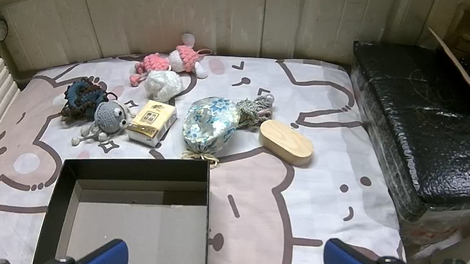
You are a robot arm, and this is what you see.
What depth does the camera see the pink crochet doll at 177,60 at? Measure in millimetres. It's roughly 539 mm from the lens.
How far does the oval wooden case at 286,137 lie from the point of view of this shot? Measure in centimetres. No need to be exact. About 45 cm from the camera.
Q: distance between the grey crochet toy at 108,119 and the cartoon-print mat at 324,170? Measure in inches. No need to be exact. It's about 14 in.
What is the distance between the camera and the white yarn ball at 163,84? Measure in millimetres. The white yarn ball at 163,84 sits about 493 mm away.
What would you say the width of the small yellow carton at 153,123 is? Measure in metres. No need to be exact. Maybe 0.08 m.
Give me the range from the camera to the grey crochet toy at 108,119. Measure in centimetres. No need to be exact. The grey crochet toy at 108,119 sits about 45 cm away.
